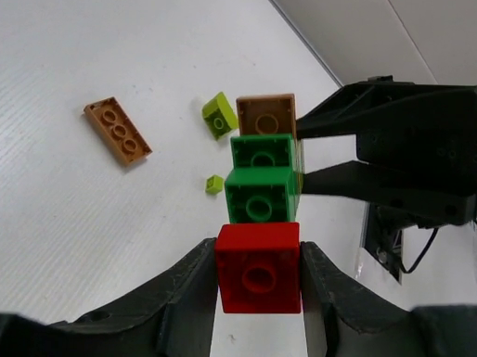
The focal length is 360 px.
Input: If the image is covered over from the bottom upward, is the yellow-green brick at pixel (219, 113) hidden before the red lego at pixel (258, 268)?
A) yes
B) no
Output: B
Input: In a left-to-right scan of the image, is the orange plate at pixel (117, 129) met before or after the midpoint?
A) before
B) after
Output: A
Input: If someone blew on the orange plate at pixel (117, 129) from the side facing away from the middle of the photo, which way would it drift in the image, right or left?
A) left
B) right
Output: B
